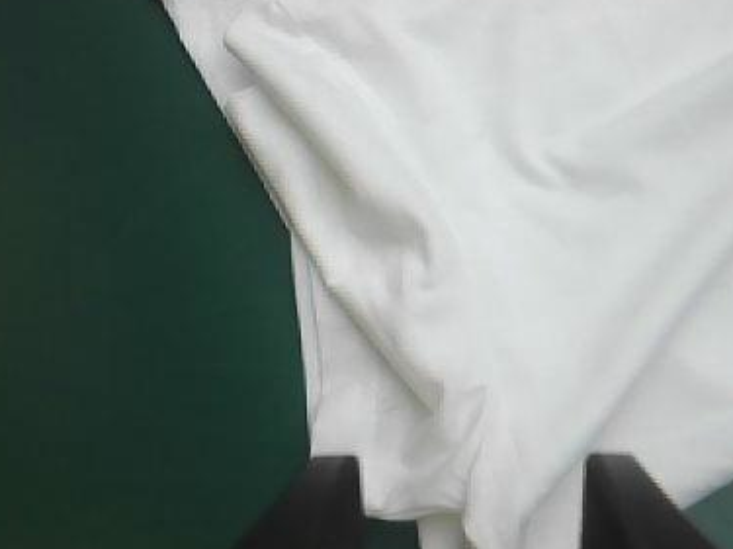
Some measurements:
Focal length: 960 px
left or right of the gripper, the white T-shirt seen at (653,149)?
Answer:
right
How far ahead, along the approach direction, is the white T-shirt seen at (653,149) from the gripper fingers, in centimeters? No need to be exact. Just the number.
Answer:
28
